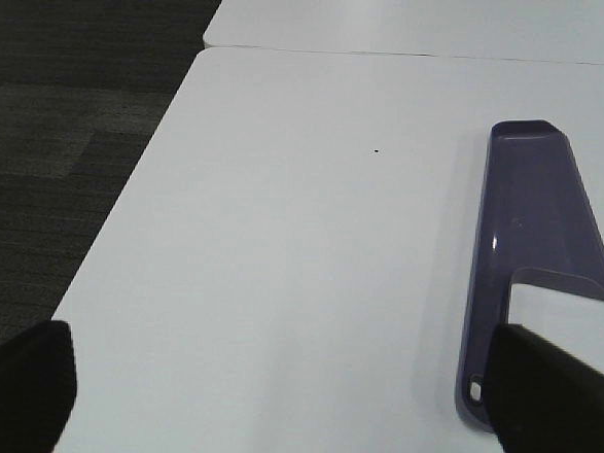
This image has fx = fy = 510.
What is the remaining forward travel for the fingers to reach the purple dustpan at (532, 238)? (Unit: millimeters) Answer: The along-axis distance from the fingertips to the purple dustpan at (532, 238) works out to 311 millimeters.
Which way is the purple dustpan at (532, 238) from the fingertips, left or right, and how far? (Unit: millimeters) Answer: Laterally, the purple dustpan at (532, 238) lies away from the gripper tips by 223 millimeters to the right.
